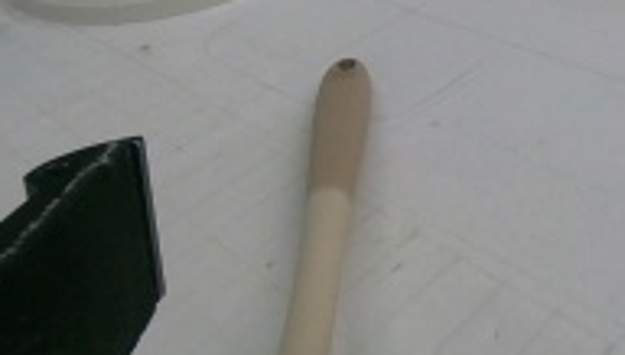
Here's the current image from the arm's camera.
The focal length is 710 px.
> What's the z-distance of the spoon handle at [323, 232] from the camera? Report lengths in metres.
0.247 metres
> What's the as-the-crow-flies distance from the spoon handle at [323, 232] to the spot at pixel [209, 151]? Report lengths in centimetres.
8.7 centimetres
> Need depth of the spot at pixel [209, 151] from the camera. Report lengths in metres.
0.313 metres
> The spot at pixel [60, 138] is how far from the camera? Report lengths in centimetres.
34.0 centimetres
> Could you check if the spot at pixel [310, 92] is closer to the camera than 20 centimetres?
no
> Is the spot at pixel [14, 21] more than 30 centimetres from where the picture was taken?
yes
